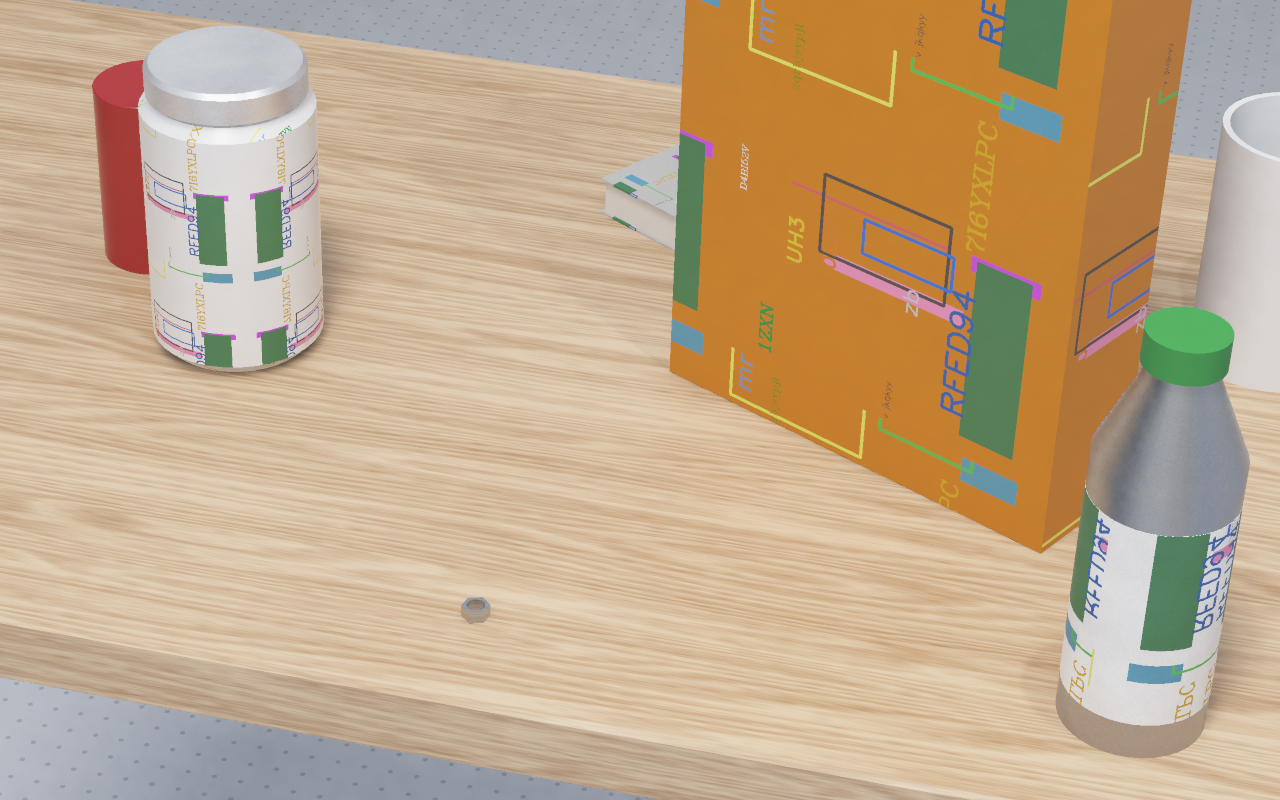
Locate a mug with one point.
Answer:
(1246,241)

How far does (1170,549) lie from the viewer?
996mm

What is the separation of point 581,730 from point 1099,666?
0.610 ft

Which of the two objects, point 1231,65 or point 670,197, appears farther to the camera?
point 1231,65

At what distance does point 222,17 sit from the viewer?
3.640m

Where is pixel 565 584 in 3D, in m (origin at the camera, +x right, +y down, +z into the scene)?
(-0.029, 0.071, 1.122)

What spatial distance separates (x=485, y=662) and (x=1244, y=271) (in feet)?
1.237

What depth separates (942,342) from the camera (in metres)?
1.138

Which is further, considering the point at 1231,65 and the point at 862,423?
the point at 1231,65

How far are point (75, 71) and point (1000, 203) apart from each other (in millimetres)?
575

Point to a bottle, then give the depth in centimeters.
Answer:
(1156,546), 99.6 centimeters

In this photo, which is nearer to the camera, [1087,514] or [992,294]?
[1087,514]

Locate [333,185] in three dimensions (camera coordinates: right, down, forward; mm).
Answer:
(-145, -101, 1382)

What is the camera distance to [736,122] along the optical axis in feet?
3.824

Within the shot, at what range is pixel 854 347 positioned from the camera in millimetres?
1171

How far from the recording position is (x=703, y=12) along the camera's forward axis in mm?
1154

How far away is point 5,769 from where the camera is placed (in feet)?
7.966

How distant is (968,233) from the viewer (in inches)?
43.57

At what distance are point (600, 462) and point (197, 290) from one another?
0.601ft
